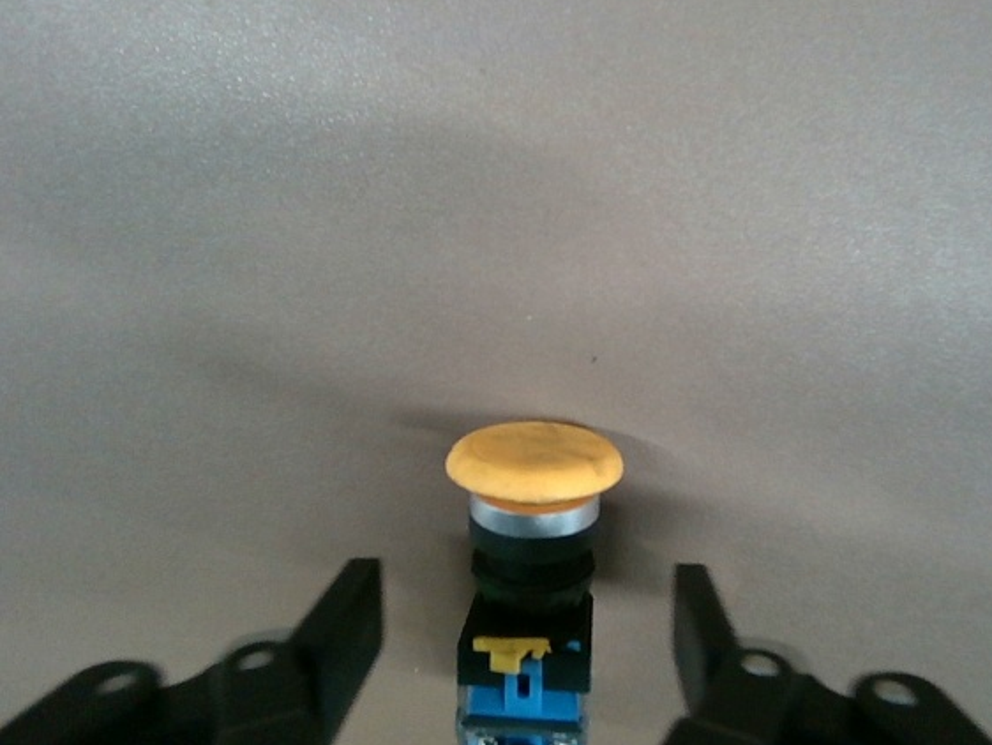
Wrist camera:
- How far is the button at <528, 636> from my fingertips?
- 2.3 cm
